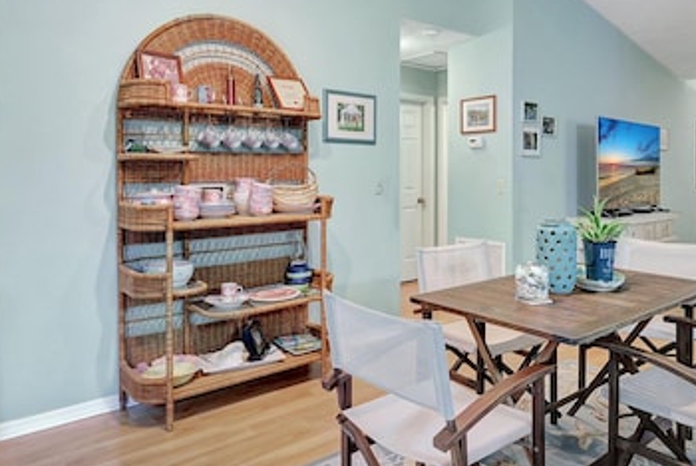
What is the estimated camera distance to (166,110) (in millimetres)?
2850

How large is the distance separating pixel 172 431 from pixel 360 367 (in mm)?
1442

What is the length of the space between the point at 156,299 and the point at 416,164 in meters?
3.73

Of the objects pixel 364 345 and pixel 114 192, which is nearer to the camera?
pixel 364 345

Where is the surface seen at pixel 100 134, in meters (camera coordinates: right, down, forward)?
(-1.16, -0.47, 2.71)

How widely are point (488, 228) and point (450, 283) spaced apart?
73.9 inches

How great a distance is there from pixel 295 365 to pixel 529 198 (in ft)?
7.96

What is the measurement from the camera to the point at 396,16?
3.63 metres

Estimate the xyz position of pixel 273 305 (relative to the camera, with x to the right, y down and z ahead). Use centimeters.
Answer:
(-37, 36, 295)

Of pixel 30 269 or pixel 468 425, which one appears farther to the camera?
pixel 30 269

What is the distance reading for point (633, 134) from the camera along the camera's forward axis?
5.31 meters

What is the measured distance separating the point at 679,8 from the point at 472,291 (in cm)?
403

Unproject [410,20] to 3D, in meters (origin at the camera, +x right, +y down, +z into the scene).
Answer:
(0.44, -1.47, 3.76)

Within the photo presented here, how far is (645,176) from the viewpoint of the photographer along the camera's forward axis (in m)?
5.56

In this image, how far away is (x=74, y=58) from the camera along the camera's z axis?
8.58ft

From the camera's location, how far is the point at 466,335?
2549mm

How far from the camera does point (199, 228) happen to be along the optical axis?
272 cm

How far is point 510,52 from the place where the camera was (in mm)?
4117

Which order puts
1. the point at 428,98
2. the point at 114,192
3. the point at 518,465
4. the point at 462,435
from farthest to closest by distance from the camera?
the point at 428,98, the point at 114,192, the point at 518,465, the point at 462,435

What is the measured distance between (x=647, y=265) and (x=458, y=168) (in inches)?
83.9

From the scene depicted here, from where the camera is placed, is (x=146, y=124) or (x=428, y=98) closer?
(x=146, y=124)

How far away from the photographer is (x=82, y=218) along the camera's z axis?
271cm

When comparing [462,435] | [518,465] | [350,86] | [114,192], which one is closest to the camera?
[462,435]
